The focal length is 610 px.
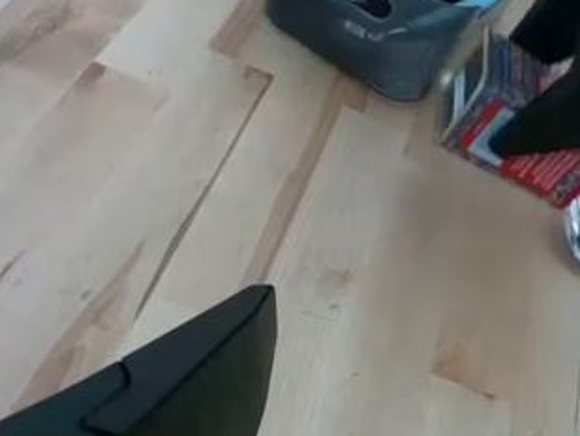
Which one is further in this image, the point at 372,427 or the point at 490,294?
the point at 490,294

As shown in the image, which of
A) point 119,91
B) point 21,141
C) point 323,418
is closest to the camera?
point 323,418

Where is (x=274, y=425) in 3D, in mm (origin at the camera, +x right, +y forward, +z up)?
(-5, 257, -85)

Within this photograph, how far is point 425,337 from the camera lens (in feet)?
0.955

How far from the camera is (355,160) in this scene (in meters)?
0.344

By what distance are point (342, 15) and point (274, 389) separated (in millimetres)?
212

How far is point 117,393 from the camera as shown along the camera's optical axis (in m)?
0.072

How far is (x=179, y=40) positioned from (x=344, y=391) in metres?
0.222

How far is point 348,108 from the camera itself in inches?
14.38

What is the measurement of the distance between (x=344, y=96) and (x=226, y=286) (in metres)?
0.147

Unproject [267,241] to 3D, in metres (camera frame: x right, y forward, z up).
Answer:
(-0.010, 0.304, -0.011)

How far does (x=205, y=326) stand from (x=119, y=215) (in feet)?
0.713

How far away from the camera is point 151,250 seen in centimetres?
29.0

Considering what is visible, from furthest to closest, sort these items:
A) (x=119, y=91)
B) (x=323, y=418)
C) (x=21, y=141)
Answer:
1. (x=119, y=91)
2. (x=21, y=141)
3. (x=323, y=418)

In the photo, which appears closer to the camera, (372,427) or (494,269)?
(372,427)

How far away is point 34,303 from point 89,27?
0.167 meters

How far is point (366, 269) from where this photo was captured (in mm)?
306

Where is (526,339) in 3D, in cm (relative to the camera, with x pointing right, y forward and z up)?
(12.2, 30.1, -6.3)

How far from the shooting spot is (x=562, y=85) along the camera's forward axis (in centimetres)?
24.3

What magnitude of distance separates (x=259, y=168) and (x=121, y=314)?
0.103m

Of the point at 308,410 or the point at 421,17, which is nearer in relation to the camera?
the point at 308,410

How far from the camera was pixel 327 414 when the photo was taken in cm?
26.3

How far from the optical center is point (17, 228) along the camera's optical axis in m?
0.285
